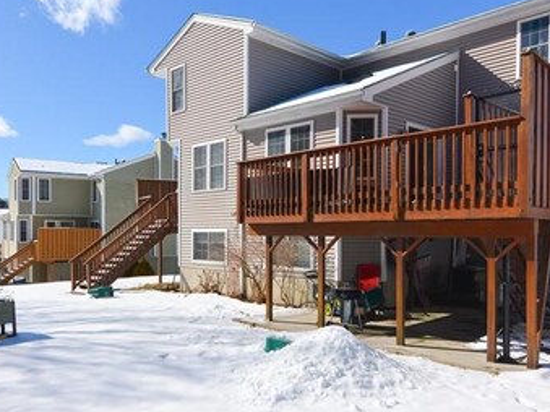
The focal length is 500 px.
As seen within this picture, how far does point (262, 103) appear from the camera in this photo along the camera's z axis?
15.0 meters

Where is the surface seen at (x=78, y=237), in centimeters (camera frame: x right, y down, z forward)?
(-1056, 167, 2590)

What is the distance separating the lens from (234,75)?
597 inches

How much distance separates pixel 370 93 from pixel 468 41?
14.7 ft

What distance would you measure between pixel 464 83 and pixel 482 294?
5711 mm

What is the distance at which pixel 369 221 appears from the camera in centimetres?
896

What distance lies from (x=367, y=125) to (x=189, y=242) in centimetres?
679

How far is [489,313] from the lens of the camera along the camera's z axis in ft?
24.7

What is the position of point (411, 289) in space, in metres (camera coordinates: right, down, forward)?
(3.34, 2.11, 12.99)

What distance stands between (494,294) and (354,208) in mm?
2615

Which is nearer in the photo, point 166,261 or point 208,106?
point 208,106

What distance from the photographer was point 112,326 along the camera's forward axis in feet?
30.3

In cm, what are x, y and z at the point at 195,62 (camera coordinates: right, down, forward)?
(-264, -463, 1649)

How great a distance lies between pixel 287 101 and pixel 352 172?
20.5 feet

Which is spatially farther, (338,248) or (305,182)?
(338,248)

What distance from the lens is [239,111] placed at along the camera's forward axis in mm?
14840

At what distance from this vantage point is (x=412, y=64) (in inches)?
558

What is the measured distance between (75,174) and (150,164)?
5549mm

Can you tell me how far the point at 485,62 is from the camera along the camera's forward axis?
14.3 m

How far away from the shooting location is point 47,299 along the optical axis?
1360 cm

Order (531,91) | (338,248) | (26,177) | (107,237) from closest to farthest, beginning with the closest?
1. (531,91)
2. (338,248)
3. (107,237)
4. (26,177)

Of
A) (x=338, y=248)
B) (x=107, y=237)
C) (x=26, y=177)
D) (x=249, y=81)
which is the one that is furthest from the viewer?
(x=26, y=177)
